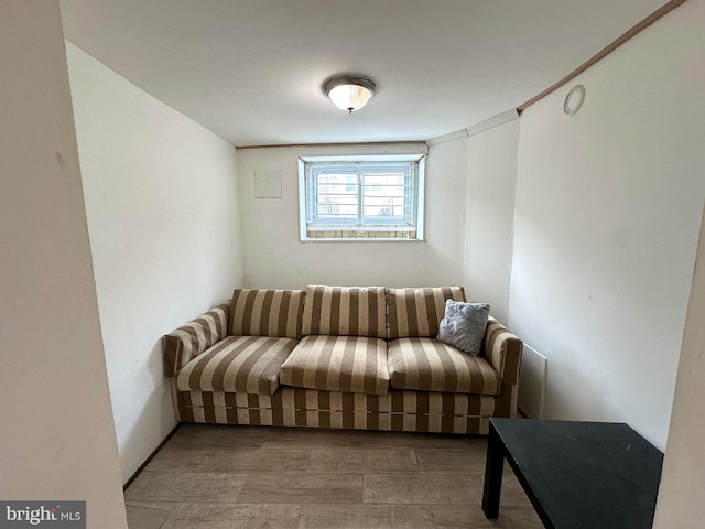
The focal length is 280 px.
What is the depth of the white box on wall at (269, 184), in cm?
283.4
